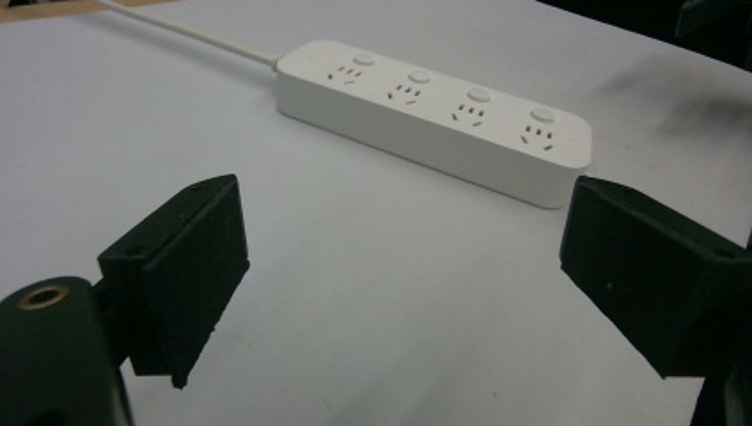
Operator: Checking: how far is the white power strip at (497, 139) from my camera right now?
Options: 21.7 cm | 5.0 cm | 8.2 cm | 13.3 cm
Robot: 21.7 cm
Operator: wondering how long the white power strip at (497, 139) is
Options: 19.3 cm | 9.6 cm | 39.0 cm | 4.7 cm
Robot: 19.3 cm
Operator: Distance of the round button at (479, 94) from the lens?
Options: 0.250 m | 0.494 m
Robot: 0.250 m
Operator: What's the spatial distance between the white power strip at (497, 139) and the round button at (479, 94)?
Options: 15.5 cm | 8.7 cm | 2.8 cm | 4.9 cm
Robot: 4.9 cm
